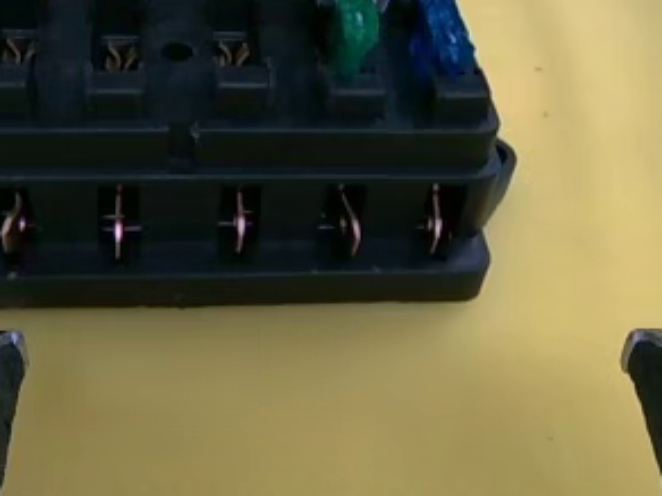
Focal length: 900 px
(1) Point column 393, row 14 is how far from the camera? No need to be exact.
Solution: 0.14 m.
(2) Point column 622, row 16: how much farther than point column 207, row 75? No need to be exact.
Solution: 0.07 m.
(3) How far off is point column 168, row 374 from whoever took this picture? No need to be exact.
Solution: 0.13 m.
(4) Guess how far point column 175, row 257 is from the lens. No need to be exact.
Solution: 0.13 m.
